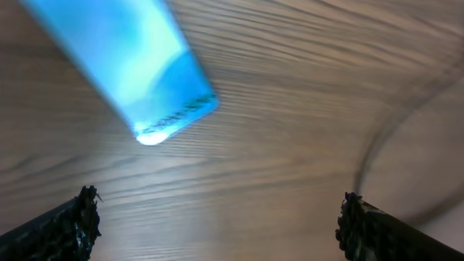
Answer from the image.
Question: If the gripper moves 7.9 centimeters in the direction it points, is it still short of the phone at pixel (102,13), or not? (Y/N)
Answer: Y.

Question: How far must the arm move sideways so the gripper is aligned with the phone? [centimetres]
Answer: left by 8.0

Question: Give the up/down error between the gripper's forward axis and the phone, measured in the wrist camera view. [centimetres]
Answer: up by 6.0

